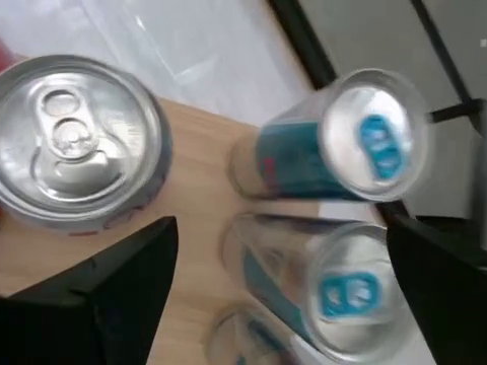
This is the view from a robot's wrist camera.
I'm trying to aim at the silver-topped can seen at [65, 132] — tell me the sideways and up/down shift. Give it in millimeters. 71 mm to the left, 33 mm up
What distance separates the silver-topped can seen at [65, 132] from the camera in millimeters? 106 mm
